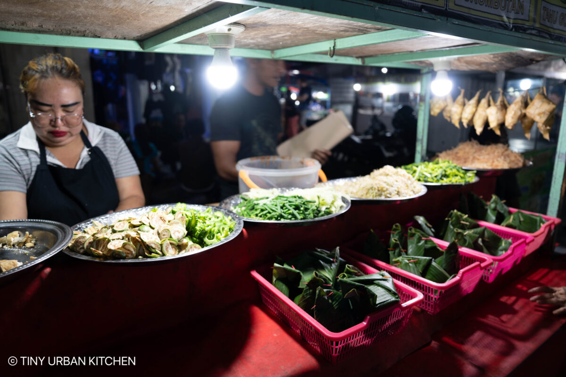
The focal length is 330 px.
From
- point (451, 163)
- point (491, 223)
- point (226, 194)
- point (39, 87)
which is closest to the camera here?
point (39, 87)

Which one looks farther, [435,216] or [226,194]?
[226,194]

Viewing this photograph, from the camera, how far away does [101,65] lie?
6156mm

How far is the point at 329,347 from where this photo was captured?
152 centimetres

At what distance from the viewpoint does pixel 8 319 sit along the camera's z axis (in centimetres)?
132

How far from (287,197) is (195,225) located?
2.55ft

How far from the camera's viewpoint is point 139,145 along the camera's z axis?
22.0ft

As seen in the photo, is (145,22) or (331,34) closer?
(145,22)

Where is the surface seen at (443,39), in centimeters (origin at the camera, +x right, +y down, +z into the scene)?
(112, -104, 234)

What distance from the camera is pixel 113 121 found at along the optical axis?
20.8 feet

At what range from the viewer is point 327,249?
97.9 inches

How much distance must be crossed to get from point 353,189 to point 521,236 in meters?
1.37

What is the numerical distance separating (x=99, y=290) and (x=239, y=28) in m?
1.48

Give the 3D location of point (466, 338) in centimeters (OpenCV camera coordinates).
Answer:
(110, 89, 200)

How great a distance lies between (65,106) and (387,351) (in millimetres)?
2715

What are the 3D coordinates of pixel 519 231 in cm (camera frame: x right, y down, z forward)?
(195, 35, 275)

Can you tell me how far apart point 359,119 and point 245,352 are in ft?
41.2

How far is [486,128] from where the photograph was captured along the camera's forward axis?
15.1ft

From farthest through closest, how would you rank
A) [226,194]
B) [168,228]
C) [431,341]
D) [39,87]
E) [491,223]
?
[226,194] > [491,223] > [39,87] > [431,341] > [168,228]

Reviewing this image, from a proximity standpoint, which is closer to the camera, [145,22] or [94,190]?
[145,22]

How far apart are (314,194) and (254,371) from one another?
1247 millimetres

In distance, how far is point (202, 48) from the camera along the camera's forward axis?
246cm

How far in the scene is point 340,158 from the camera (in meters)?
9.19
